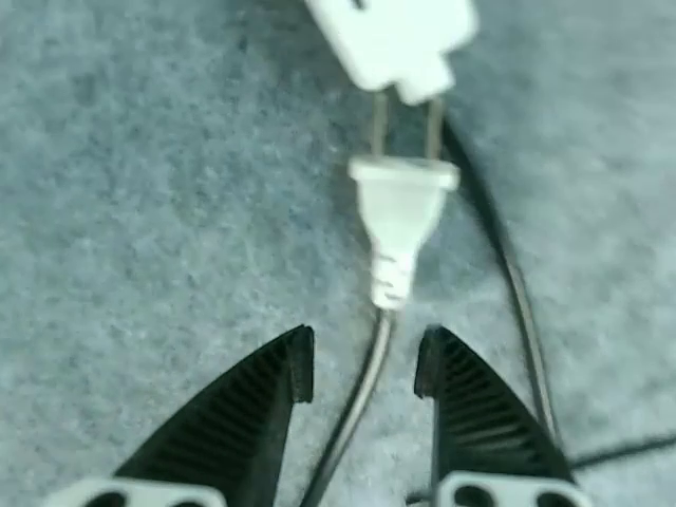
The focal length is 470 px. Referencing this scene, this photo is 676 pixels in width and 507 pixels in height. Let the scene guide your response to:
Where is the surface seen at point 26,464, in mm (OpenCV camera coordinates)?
(-91, 59, 134)

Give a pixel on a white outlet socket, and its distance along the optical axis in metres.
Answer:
(396, 37), 0.098 metres

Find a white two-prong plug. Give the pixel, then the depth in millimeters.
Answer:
[401,206], 112 millimeters

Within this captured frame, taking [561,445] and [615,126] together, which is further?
[561,445]

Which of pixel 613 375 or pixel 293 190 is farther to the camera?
pixel 613 375

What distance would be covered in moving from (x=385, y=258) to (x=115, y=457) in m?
0.10

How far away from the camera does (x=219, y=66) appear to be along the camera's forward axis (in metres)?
0.11

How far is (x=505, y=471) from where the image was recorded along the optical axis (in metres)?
0.08

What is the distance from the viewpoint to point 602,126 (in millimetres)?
123

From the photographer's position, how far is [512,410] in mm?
94

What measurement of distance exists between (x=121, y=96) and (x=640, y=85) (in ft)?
0.42

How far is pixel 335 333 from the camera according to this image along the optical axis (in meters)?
0.13

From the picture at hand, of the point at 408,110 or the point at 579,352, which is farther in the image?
the point at 579,352

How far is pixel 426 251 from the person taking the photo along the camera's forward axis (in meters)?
0.13

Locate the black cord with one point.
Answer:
(364, 396)

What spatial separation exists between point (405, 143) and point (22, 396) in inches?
4.81

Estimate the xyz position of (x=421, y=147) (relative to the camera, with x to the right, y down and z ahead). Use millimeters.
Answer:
(18, -27, 120)

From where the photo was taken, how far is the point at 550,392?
14.4cm

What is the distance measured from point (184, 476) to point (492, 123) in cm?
10.3

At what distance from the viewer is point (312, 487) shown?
145mm
